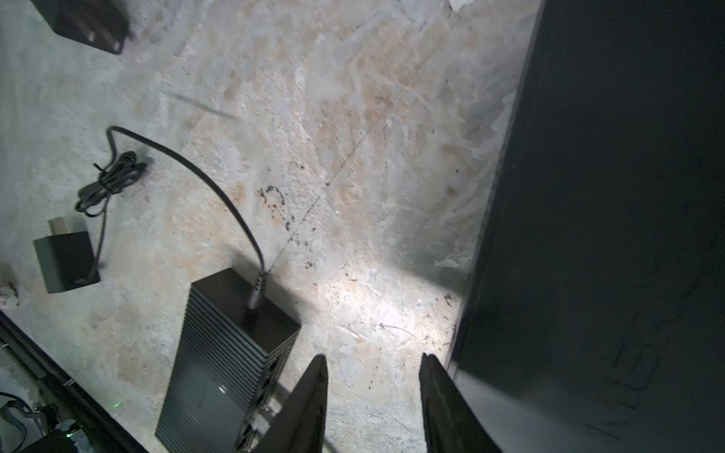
1. Between the spot at pixel x=671, y=171 and the narrow black box at pixel x=227, y=353, which is at greater depth?
narrow black box at pixel x=227, y=353
2. Between the wider square box at pixel x=608, y=196 and the spot at pixel x=338, y=193, which is at greater depth?
spot at pixel x=338, y=193
3. Between the spot at pixel x=330, y=337 and the spot at pixel x=594, y=387, which is at greater depth?
spot at pixel x=330, y=337
4. Tell me the distance from the viewpoint to the spot at pixel x=441, y=99. Answer in millimetres.
115
5. dist the wider square box at pixel x=608, y=196 to the narrow black box at pixel x=227, y=353? Answer in millimetres.
193
